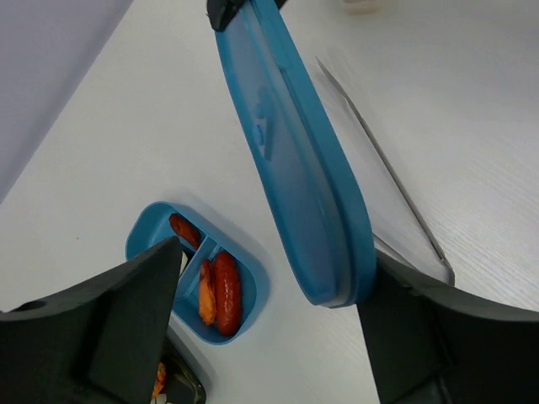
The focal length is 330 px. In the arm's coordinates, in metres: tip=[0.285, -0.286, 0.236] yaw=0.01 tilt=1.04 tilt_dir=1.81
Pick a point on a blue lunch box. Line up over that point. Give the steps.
Blue lunch box: pixel (152, 236)
Where the gripper would land: (342, 249)
Gap right in the image: about -0.250 m
Gap up in the image: about 0.015 m
Image right, in the arm's axes = (cos(yaw), sin(yaw)) = (cos(0.01), sin(0.01)) = (1.000, 0.010)
Image up, in the arm's axes = (-sin(yaw), cos(yaw)) = (-0.010, 1.000)
Move = gap right * image right + gap up * image up = -0.250 * (1.000, 0.010) + 0.015 * (-0.010, 1.000) = (-0.250, 0.012) m
New position = tip + move = (0.285, -0.286) + (-0.250, 0.012) = (0.035, -0.274) m
Distance to move = sqrt((-0.250)^2 + 0.012^2) = 0.250 m
Lined up before the move (within 0.02 m)? 0.250 >= 0.02, so no
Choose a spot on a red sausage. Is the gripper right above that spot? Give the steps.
Red sausage: pixel (226, 290)
Where the gripper would land: (342, 249)
Gap right in the image: about -0.125 m
Gap up in the image: about -0.047 m
Image right, in the arm's axes = (cos(yaw), sin(yaw)) = (cos(0.01), sin(0.01)) = (1.000, 0.010)
Image up, in the arm's axes = (-sin(yaw), cos(yaw)) = (-0.010, 1.000)
Move = gap right * image right + gap up * image up = -0.125 * (1.000, 0.010) + (-0.047) * (-0.010, 1.000) = (-0.125, -0.048) m
New position = tip + move = (0.285, -0.286) + (-0.125, -0.048) = (0.160, -0.334) m
Distance to move = sqrt((-0.125)^2 + (-0.048)^2) = 0.134 m
Lined up (within 0.02 m)? 0.134 >= 0.02, so no
